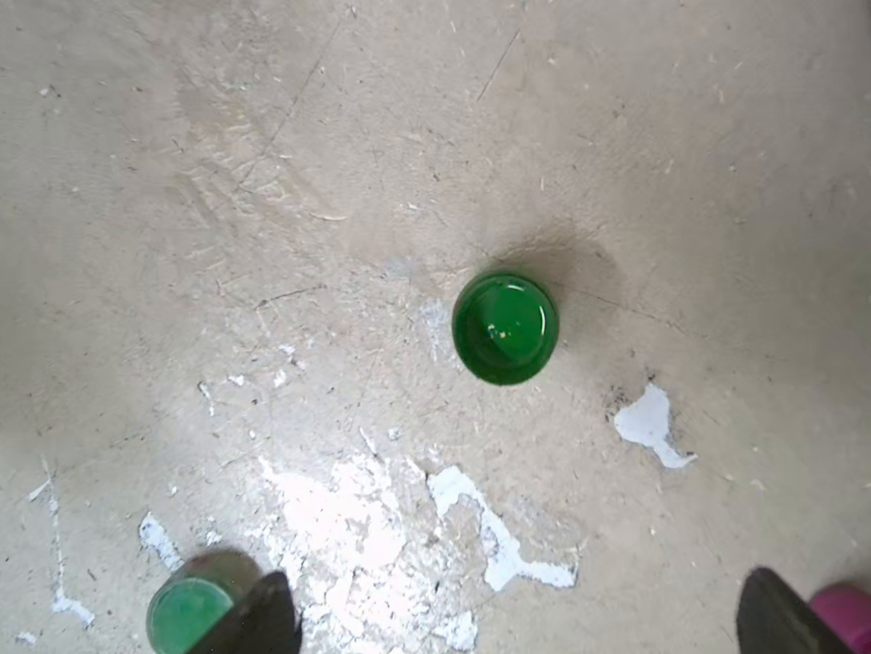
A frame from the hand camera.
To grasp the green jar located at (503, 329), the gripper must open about 31 millimeters.
